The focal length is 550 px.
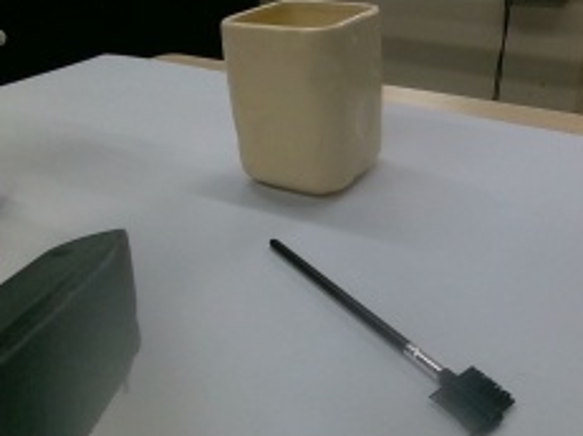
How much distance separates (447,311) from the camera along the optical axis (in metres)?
0.256

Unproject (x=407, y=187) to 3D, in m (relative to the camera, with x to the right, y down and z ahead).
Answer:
(0.079, -0.020, 0.363)

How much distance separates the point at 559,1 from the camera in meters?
1.311

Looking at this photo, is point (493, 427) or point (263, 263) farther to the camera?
point (263, 263)

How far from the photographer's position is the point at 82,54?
123.6cm

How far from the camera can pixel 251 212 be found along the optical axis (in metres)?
0.354

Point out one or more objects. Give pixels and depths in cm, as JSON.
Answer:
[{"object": "cream square cup", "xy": [306, 91], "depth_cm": 31.8}]

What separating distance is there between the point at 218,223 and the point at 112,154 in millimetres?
155

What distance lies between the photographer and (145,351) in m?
0.254

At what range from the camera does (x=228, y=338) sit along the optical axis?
25.6 centimetres

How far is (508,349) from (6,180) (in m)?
0.373

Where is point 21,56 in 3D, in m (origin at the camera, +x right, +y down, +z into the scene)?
(-0.537, -0.325, 1.152)

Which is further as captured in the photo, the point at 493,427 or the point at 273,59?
the point at 273,59

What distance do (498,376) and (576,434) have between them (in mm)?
36

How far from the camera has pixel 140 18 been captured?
4.281 feet

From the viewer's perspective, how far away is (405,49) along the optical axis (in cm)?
160.2

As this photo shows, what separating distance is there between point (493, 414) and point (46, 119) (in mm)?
487

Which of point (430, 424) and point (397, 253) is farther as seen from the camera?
point (397, 253)
